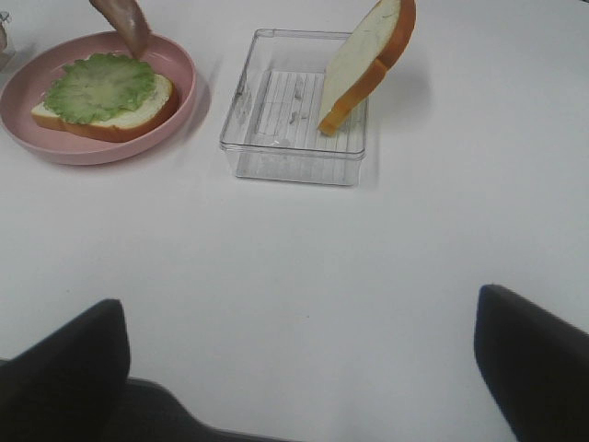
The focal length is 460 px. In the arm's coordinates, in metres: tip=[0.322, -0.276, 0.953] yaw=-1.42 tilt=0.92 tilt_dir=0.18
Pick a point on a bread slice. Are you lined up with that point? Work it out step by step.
Bread slice: pixel (359, 66)
Spot straight below the gripper: (299, 425)
Gap right in the image ≈ 0.059 m
Gap up in the image ≈ 0.297 m
Image right, in the arm's axes = (cos(yaw), sin(yaw)) = (cos(-1.42), sin(-1.42)) = (0.150, -0.989)
Image up, in the arm's axes = (-sin(yaw), cos(yaw)) = (0.989, 0.150)
Move = gap right × image right + gap up × image up = 0.059 × (0.150, -0.989) + 0.297 × (0.989, 0.150) = (0.303, -0.014) m
New position = tip + move = (0.322, -0.276) + (0.303, -0.014) = (0.625, -0.290) m
Distance to move = √(0.303² + (-0.014)²) = 0.303 m
Lined up (within 0.02 m)? 0.303 ≥ 0.02, so no
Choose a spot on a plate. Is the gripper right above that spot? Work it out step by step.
Plate: pixel (56, 146)
Spot straight below the gripper: (299, 425)
Gap right in the image ≈ -0.244 m
Gap up in the image ≈ 0.264 m
Image right, in the arm's axes = (cos(yaw), sin(yaw)) = (cos(-1.42), sin(-1.42)) = (0.150, -0.989)
Image up, in the arm's axes = (-sin(yaw), cos(yaw)) = (0.989, 0.150)
Move = gap right × image right + gap up × image up = -0.244 × (0.150, -0.989) + 0.264 × (0.989, 0.150) = (0.224, 0.281) m
New position = tip + move = (0.322, -0.276) + (0.224, 0.281) = (0.546, 0.005) m
Distance to move = √(0.224² + 0.281²) = 0.359 m
Lined up (within 0.02 m)? 0.359 ≥ 0.02, so no
